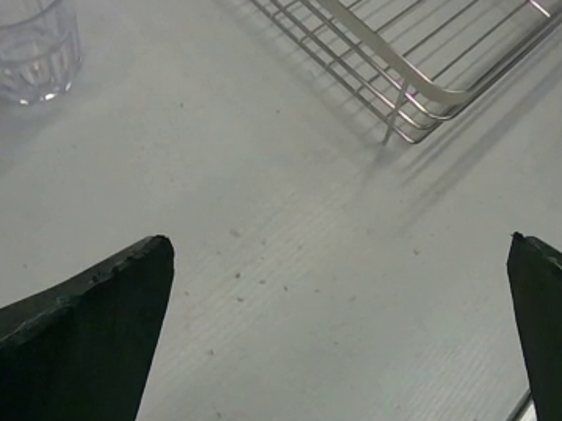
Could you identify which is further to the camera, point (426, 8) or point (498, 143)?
point (426, 8)

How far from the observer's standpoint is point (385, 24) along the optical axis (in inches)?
19.64

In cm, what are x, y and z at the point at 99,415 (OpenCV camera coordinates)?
(-3.3, 3.7, 11.9)

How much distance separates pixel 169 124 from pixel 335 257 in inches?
5.92

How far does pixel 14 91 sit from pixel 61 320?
0.367 meters

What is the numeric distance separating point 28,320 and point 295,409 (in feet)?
0.979

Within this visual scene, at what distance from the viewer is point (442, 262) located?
1.385 ft

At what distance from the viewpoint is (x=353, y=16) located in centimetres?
36.0

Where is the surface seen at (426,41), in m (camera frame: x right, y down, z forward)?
(0.123, -0.143, 0.499)

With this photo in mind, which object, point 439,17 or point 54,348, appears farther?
point 439,17

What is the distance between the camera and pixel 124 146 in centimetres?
43.4

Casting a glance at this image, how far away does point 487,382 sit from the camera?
39.2cm

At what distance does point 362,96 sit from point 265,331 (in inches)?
7.71

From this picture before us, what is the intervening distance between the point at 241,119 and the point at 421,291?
0.585 ft

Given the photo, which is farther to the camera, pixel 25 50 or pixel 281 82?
pixel 281 82

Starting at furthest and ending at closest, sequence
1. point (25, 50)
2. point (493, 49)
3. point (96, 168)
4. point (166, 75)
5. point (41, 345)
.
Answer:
point (493, 49) > point (166, 75) > point (96, 168) > point (25, 50) > point (41, 345)

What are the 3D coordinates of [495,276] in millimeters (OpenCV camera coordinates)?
(153, 47, 422)

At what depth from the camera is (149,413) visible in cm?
36.9

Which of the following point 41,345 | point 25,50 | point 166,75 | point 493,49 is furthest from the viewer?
point 493,49

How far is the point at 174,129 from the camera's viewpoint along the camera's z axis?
44.3 centimetres

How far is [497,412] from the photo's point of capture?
0.386 metres

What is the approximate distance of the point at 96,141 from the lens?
0.433 meters

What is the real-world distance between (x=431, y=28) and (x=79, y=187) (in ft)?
1.005
